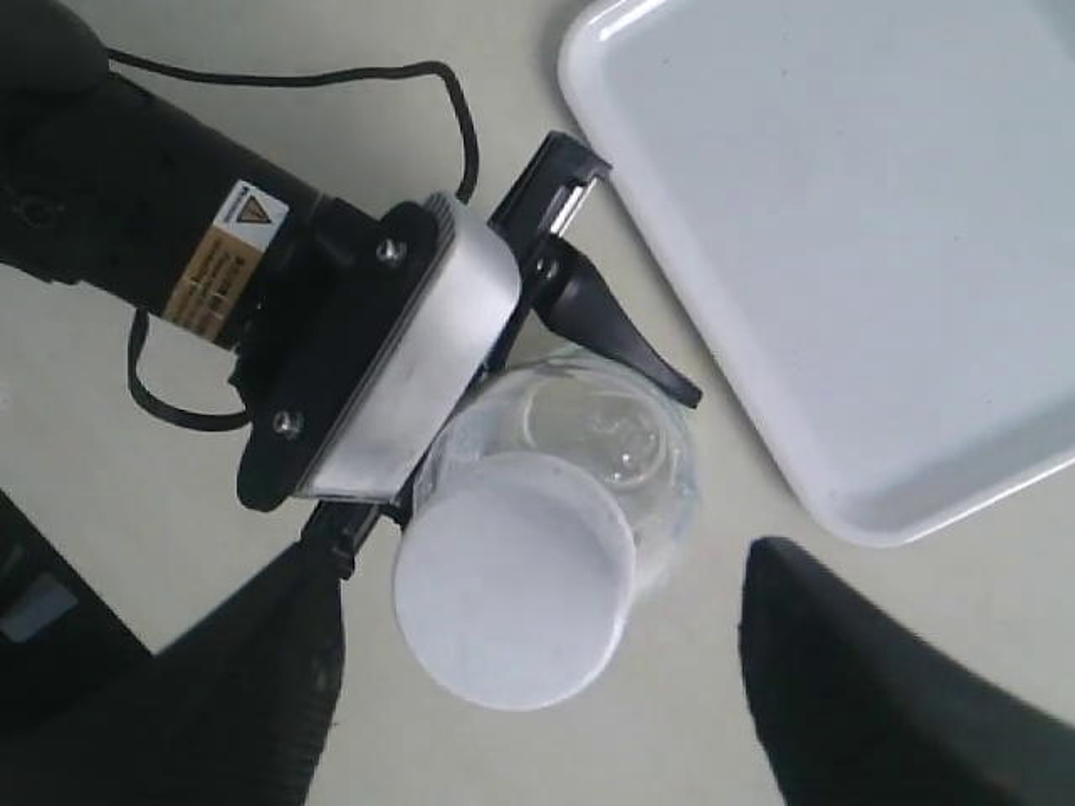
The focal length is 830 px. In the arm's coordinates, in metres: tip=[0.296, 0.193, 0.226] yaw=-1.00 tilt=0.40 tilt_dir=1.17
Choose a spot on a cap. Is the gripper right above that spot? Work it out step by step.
Cap: at (511, 580)
Going straight down, the gripper lands at: (561, 580)
Gap right in the image ≈ -0.008 m
Gap up in the image ≈ -0.001 m
Image right, in the arm's axes = (cos(yaw), sin(yaw)) = (cos(-1.00), sin(-1.00)) = (0.540, -0.841)
Image up, in the arm's axes = (-sin(yaw), cos(yaw)) = (0.841, 0.540)
Move = gap right × image right + gap up × image up = -0.008 × (0.540, -0.841) + (-0.001) × (0.841, 0.540) = (-0.005, 0.006) m
New position = tip + move = (0.296, 0.193) + (-0.005, 0.006) = (0.291, 0.199) m
Length of the move = √((-0.005)² + 0.006²) = 0.008 m
Lined up (within 0.02 m)? 0.008 < 0.02, so yes
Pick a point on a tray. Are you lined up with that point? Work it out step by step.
Tray: at (842, 219)
Going straight down, the gripper lands at: (561, 580)
Gap right in the image ≈ 0.072 m
Gap up in the image ≈ 0.094 m
Image right, in the arm's axes = (cos(yaw), sin(yaw)) = (cos(-1.00), sin(-1.00)) = (0.540, -0.841)
Image up, in the arm's axes = (-sin(yaw), cos(yaw)) = (0.841, 0.540)
Move = gap right × image right + gap up × image up = 0.072 × (0.540, -0.841) + 0.094 × (0.841, 0.540) = (0.118, -0.010) m
New position = tip + move = (0.296, 0.193) + (0.118, -0.010) = (0.414, 0.183) m
Length of the move = √(0.118² + (-0.010)²) = 0.118 m
Lined up (within 0.02 m)? 0.118 ≥ 0.02, so no
